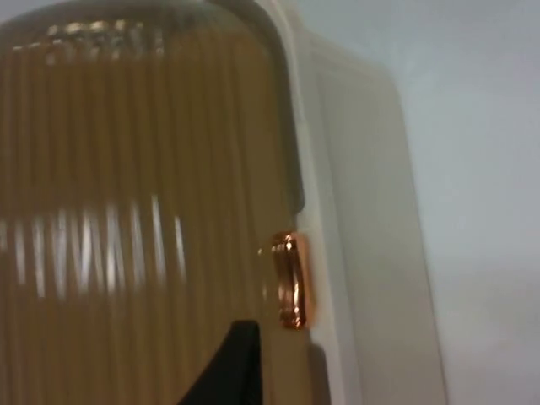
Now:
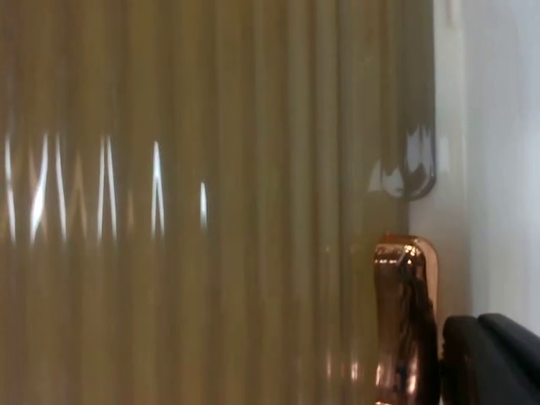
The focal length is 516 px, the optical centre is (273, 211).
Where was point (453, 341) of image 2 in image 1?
on the gripper
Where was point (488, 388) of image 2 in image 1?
on the gripper
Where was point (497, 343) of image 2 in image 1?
on the gripper
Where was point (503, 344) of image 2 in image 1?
on the gripper
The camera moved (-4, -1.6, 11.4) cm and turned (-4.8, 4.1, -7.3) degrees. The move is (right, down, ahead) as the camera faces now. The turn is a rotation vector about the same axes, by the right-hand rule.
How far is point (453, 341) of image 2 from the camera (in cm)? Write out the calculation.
Same point in image 1: it moves with the camera, so can't triangulate
Depth ≈ 10.9 cm
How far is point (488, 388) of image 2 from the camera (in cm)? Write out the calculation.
Same point in image 1: it moves with the camera, so can't triangulate
Depth ≈ 8.6 cm
